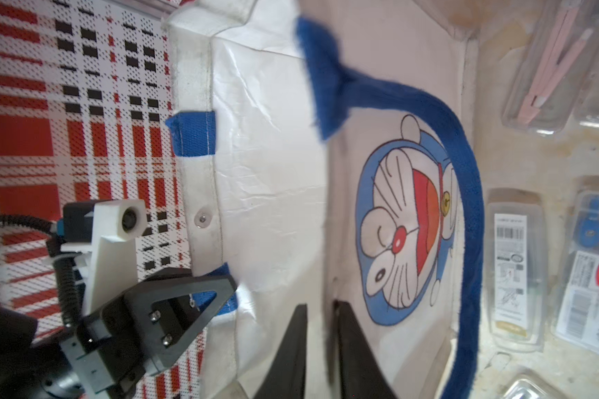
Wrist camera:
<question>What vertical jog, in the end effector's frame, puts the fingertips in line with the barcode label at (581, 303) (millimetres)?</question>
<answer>Down by 88 millimetres</answer>
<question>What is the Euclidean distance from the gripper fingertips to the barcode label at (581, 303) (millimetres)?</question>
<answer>265 millimetres</answer>
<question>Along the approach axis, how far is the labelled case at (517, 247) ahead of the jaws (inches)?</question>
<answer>4.8 inches</answer>
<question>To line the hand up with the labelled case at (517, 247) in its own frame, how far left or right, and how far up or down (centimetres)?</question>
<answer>Right by 20.1 centimetres, down by 6.4 centimetres</answer>
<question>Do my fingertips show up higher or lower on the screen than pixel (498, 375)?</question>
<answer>Higher</answer>
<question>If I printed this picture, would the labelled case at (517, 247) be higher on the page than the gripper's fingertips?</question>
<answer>Yes</answer>
